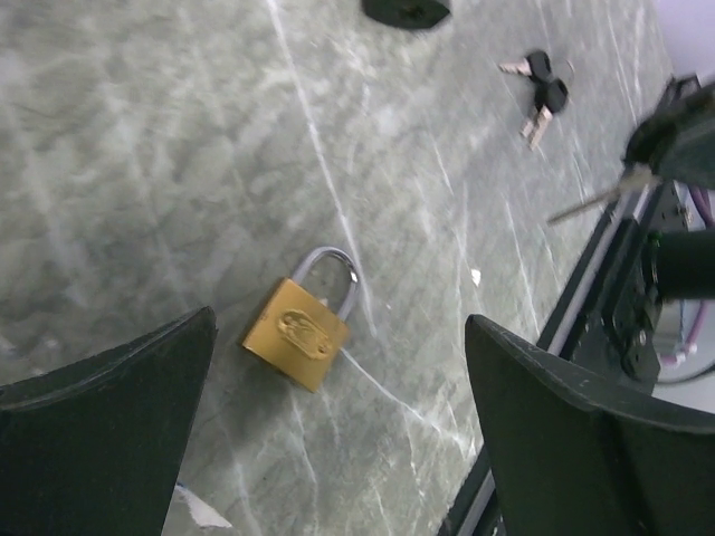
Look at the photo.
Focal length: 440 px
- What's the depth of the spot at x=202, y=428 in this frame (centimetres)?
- 15.7 centimetres
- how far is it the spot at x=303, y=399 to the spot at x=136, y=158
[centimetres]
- 11.1 centimetres
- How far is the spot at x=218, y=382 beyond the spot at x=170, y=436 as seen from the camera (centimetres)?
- 4.5 centimetres
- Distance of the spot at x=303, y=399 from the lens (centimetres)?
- 18.2 centimetres
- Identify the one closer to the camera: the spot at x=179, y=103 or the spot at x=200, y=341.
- The spot at x=200, y=341
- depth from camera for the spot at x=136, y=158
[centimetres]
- 14.8 centimetres
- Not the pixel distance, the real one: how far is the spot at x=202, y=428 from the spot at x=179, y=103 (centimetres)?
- 11.8 centimetres
